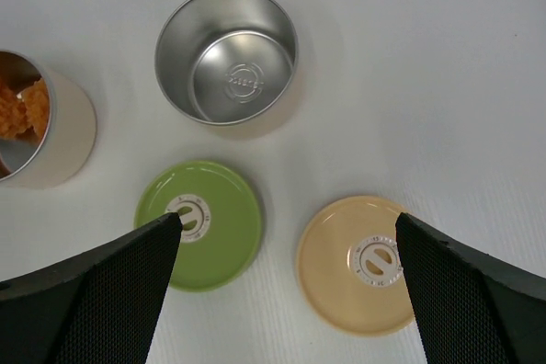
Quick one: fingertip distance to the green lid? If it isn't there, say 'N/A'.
The green lid is located 188 mm from the end effector's fingertips.
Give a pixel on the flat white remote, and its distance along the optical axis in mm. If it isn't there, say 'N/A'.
N/A
